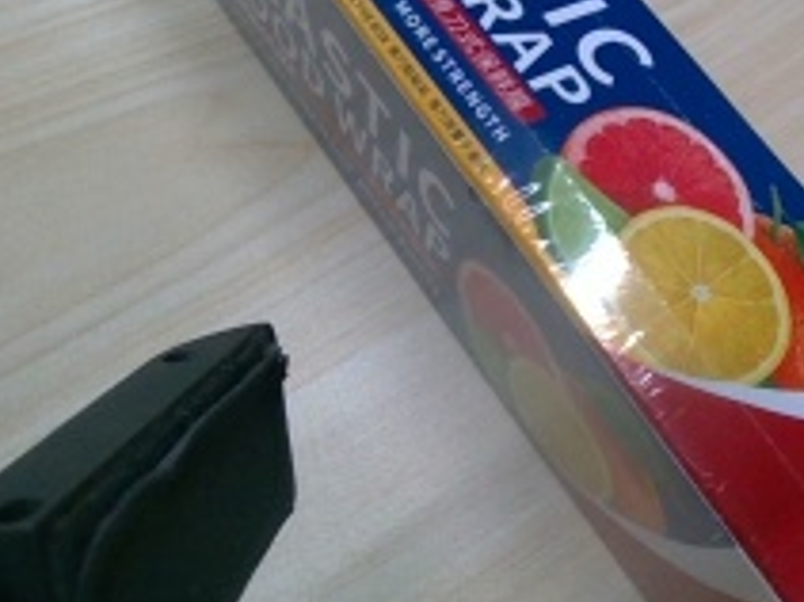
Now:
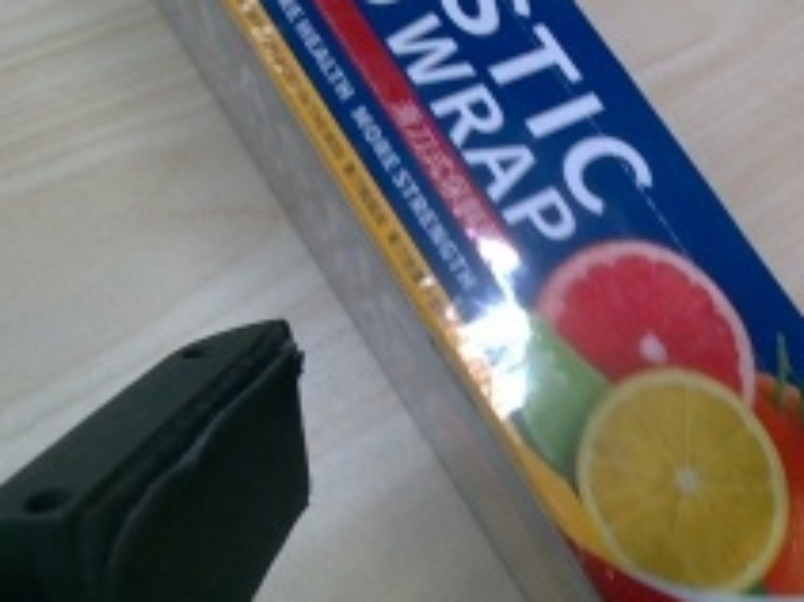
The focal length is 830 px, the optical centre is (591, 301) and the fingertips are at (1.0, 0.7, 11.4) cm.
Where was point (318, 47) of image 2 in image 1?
out of view
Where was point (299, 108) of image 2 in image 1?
[346, 4]
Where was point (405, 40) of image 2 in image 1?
out of view
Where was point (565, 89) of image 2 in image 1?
out of view
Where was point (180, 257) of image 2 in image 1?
[225, 181]
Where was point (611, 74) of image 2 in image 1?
out of view
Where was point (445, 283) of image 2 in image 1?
[481, 138]
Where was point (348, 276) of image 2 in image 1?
[383, 176]
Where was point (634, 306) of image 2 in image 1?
[645, 157]
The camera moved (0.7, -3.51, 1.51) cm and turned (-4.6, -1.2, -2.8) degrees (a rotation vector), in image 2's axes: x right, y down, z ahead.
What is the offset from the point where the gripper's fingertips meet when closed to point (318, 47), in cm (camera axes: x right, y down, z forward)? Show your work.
In image 1: out of view, so can't triangulate
Depth by eye ≈ 12.0 cm
Right of the camera = (x - centre x) * depth / focal length = (318 - 591) * 12.0 / 830 = -3.9 cm
Down from the camera = (y - centre y) * depth / focal length = (47 - 301) * 12.0 / 830 = -3.7 cm
From the fingertips = (right, down, depth) - fingertips = (-3.9, -3.7, 12.0) - (1.0, 0.7, 11.4) = (-4.9, -4.4, 0.6) cm
Would closing now pinch that exact spot? no
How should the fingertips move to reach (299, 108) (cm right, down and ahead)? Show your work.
In image 1: (346, 4)
Lens distortion: small
With the camera's turn undone = (346, 4) rotated by (4.6, 1.2, 2.8) degrees = (374, -83)
Parallax in y = -83 - 108 = -191 px
Pixels from centre = -83 - 301 = -384 px
Depth = (focal length * move down - pixels from centre * move ahead) / parallax = (830 * (-3.51) - (-384) * 1.51) / (-191) = (-2913.3 - (-579.84)) / (-191) = -2333.46 / (-191) = 12.2 cm
Right of the camera = (x - centre x) * depth / focal length = (299 - 591) * 12.2 / 830 = -4.3 cm
Down from the camera = (y - centre y) * depth / focal length = (108 - 301) * 12.2 / 830 = -2.8 cm
From the fingertips = (right, down, depth) - fingertips = (-4.3, -2.8, 12.2) - (1.0, 0.7, 11.4) = (-5.3, -3.5, 0.8) cm
Would closing now pinch that exact spot? no
